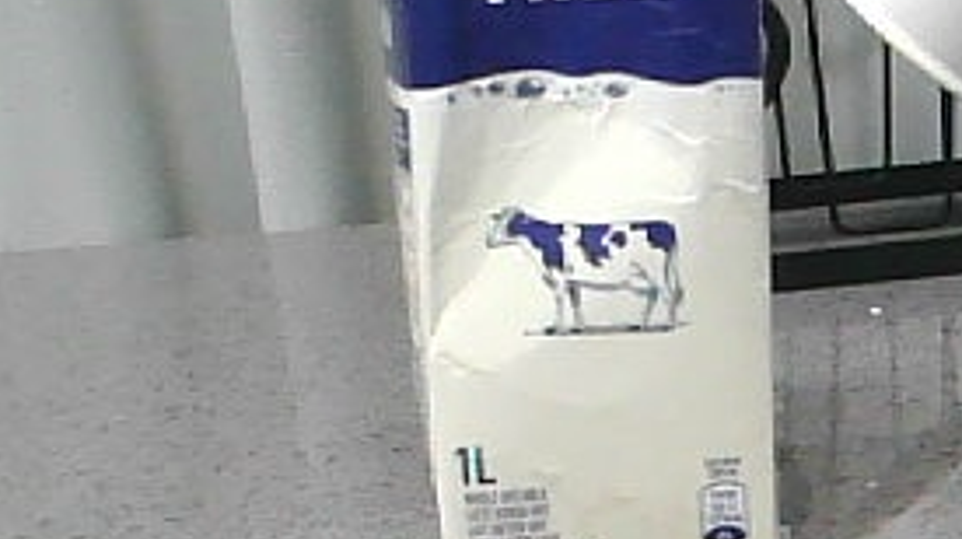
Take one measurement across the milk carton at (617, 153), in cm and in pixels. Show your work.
Actual span ≈ 7.2 cm
Edges: (396, 160), (759, 149)
Span in the image = √((759 − 396)² + (160 − 149)²) = 363 px
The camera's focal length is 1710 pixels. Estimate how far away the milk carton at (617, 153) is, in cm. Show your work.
Depth = focal length × actual span ÷ span in the image = 1710 × 7.2 ÷ 363 = 33.9 cm
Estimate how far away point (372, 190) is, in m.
0.76
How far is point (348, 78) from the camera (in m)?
0.74
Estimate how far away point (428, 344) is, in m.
0.35
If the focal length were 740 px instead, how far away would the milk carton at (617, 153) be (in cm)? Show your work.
Depth = focal length × actual span ÷ span in the image = 740 × 7.2 ÷ 363 = 14.7 cm
